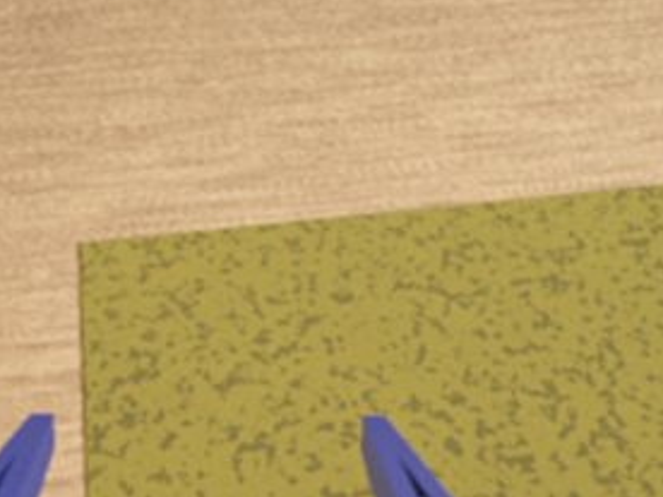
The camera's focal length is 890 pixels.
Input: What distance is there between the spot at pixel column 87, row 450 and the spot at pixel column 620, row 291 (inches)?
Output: Around 8.4 in
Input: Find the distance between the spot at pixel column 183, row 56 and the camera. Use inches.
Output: Around 75.4 in
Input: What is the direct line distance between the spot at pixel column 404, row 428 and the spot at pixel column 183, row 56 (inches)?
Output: Around 67.3 in
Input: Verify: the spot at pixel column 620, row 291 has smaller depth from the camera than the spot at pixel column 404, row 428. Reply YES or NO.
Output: NO
